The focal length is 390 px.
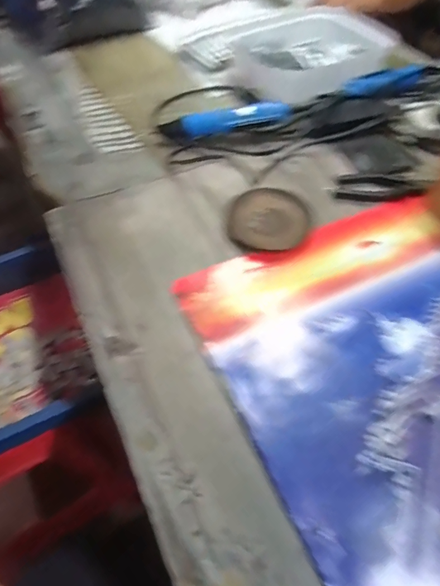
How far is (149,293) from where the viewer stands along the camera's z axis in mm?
451

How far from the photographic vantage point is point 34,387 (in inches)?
21.94

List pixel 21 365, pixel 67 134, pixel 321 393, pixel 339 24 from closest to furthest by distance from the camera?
pixel 321 393 < pixel 21 365 < pixel 67 134 < pixel 339 24

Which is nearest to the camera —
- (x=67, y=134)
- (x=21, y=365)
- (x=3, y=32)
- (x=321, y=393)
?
(x=321, y=393)

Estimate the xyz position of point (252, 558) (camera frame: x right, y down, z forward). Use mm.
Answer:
(25, 206, 300)

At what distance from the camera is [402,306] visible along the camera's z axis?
448mm

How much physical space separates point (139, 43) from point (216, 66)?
0.198 metres

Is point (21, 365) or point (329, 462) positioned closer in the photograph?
point (329, 462)

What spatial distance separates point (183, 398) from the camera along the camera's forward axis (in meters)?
0.374

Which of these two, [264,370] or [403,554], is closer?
[403,554]

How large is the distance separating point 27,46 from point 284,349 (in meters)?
0.886

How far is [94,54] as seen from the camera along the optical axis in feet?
2.767

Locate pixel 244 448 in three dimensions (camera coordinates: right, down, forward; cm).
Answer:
(2.3, 14.2, 35.2)

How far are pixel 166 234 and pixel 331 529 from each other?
373 millimetres

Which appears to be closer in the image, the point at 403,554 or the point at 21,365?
the point at 403,554

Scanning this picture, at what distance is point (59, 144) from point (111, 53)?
13.88 inches

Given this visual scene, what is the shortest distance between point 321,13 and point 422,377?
0.792 meters

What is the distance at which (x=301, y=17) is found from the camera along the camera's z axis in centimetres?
80.3

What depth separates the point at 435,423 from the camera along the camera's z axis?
0.369 m

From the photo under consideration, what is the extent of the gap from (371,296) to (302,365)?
12.7cm

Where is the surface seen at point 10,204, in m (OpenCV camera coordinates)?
(-0.902, -0.382, 1.665)

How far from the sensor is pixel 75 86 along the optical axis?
0.742 metres

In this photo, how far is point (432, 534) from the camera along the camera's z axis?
0.310 metres
